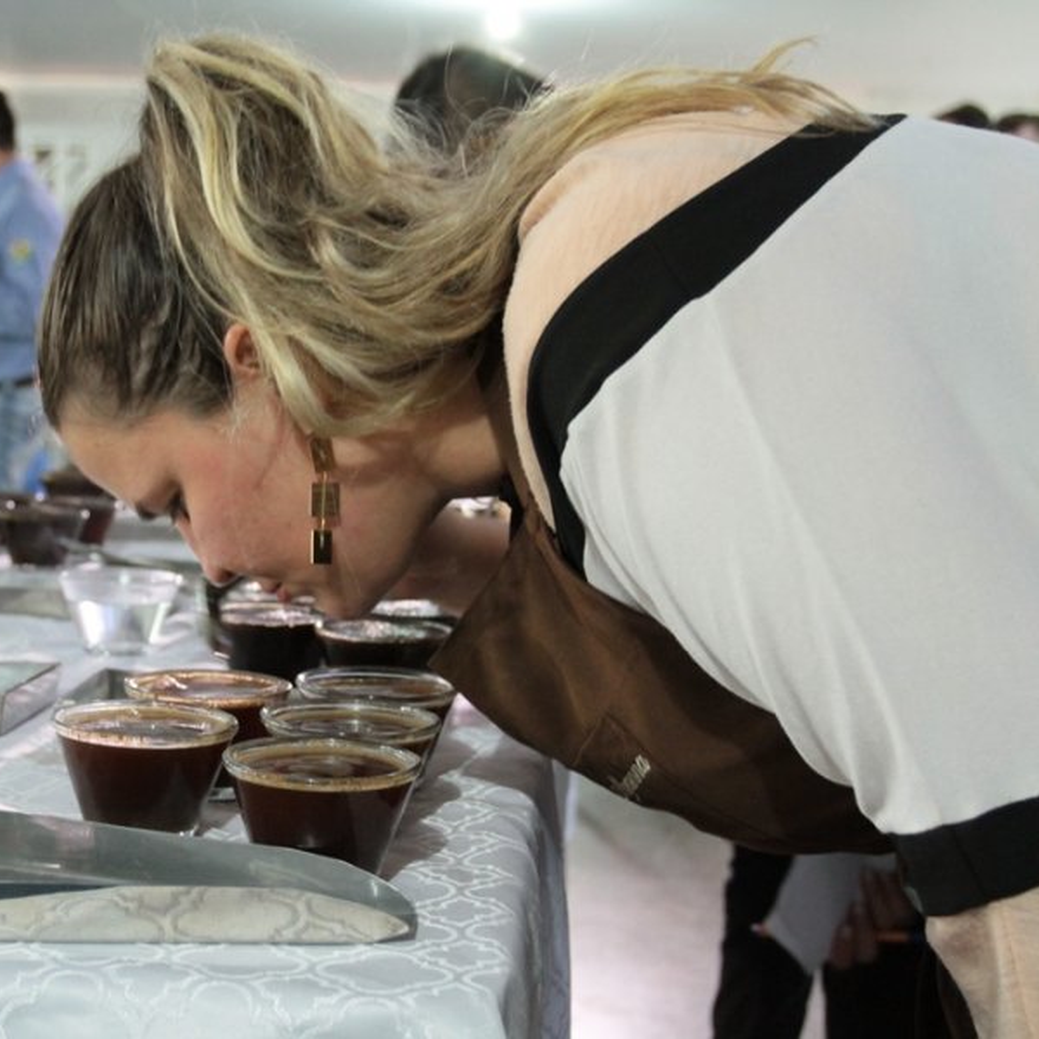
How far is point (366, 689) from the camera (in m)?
1.30
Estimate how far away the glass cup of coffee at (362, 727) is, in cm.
113.1
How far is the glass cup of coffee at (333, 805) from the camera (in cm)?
97.0
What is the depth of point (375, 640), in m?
1.47
